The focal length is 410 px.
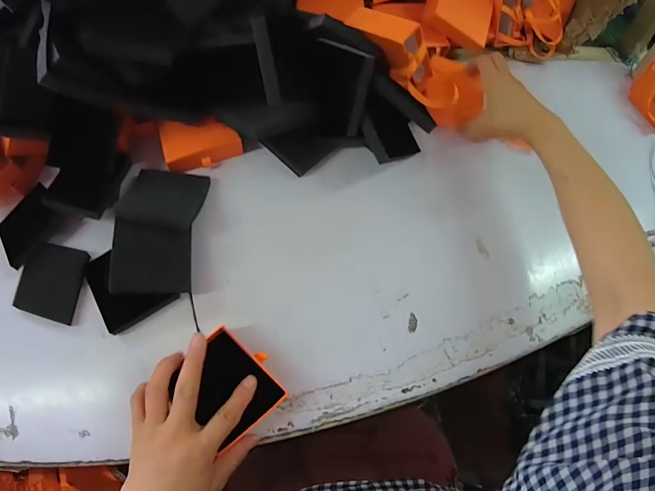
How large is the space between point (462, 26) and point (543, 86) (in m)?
0.181

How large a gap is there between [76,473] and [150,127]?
26.50 inches

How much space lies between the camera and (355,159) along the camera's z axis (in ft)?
1.511

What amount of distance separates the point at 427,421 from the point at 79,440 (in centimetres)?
41.9

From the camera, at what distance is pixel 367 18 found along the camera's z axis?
416mm

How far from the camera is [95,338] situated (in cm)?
36.4

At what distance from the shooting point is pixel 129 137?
406mm

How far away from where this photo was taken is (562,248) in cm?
45.0

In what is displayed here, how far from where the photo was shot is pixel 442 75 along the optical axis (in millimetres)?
466

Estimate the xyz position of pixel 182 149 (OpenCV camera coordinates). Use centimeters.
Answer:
(-15.8, -10.5, 41.5)

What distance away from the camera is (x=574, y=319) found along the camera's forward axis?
420 mm

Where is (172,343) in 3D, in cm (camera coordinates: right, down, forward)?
(-15.3, 9.9, 37.6)

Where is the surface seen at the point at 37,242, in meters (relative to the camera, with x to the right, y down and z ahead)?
(-0.335, 0.000, 0.382)

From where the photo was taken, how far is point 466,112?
47.4cm

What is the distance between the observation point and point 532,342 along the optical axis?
1.330 ft

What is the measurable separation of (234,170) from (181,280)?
0.138m

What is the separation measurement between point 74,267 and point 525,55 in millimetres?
703

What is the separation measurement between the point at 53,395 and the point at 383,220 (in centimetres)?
41.1
